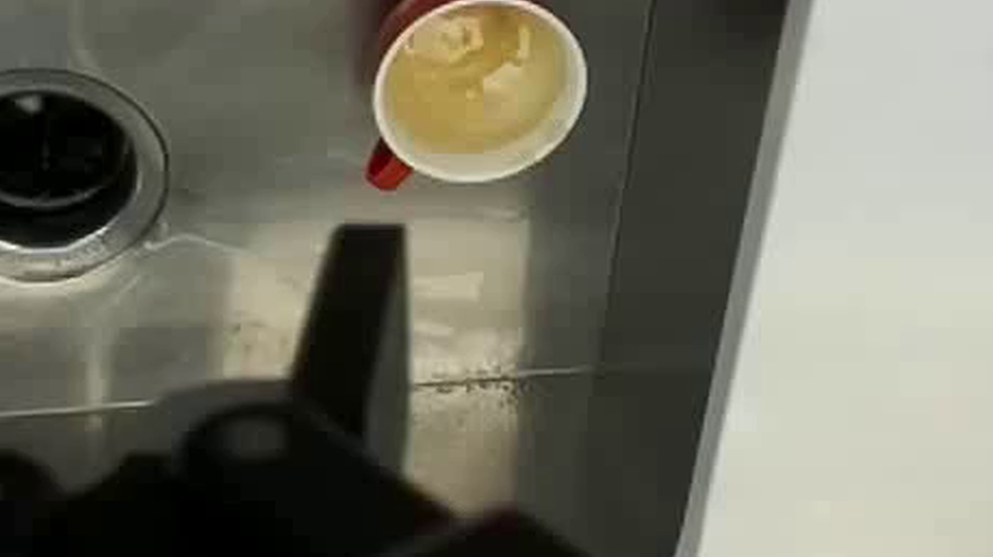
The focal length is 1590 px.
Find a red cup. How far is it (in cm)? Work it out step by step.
Location: (482, 85)
Endpoints: (374, 79), (586, 79)
Size in the image = 586 - 374 = 212 px
Real size ~ 9.2 cm
Distance from the camera = focal length * real size / size in the image = 1590 * 9.2 / 212 = 69.0 cm
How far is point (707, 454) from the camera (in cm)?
68.1
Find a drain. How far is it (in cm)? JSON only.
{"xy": [33, 174], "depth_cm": 72.8}
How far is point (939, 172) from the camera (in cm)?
61.8
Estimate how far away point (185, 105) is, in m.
0.725
